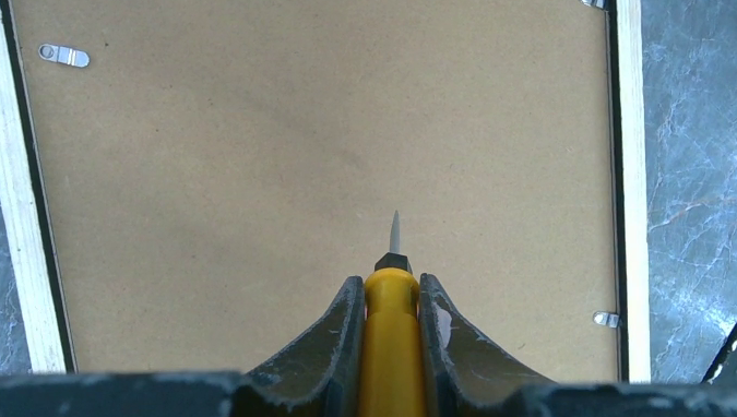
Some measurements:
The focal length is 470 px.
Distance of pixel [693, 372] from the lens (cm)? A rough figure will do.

Roughly 30 cm

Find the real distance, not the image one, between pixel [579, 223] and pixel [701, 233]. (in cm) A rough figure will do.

Roughly 9 cm

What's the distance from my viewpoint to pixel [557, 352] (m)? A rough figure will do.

Roughly 0.28 m

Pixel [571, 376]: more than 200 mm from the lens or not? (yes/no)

Yes

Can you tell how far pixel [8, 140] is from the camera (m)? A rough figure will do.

Roughly 0.24 m

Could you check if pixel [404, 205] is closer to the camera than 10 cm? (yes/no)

No

